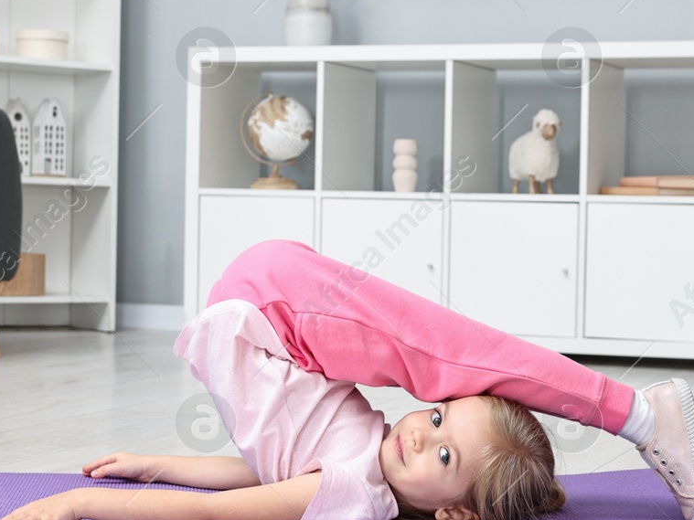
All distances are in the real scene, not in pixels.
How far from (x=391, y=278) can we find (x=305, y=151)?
1.79 ft

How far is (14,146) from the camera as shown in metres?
2.87

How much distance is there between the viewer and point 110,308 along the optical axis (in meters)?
3.65

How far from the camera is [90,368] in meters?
2.80

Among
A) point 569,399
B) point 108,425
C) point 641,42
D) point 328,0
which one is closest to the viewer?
point 569,399

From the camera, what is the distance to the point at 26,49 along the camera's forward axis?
140 inches

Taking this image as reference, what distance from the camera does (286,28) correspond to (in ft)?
11.3

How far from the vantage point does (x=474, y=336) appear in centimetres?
137

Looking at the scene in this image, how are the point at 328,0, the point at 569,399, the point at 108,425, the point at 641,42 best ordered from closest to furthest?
1. the point at 569,399
2. the point at 108,425
3. the point at 641,42
4. the point at 328,0

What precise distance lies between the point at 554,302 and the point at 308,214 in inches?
26.9

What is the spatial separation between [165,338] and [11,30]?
105cm

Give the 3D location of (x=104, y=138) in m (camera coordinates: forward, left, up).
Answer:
(3.66, 0.71, 0.35)

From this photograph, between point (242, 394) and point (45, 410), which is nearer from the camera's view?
point (242, 394)

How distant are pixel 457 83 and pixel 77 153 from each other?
4.16 feet

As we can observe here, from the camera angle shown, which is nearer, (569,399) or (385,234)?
(569,399)

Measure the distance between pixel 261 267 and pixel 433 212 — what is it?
1625 millimetres

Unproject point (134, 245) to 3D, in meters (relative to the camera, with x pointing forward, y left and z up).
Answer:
(3.87, 0.65, 0.05)

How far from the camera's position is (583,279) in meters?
2.95

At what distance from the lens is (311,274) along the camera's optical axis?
1.47 meters

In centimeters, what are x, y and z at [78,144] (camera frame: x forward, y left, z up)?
(375, 80, 34)

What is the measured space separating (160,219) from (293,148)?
0.66 meters

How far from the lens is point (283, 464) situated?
142 cm

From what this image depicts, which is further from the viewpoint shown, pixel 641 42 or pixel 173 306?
pixel 173 306
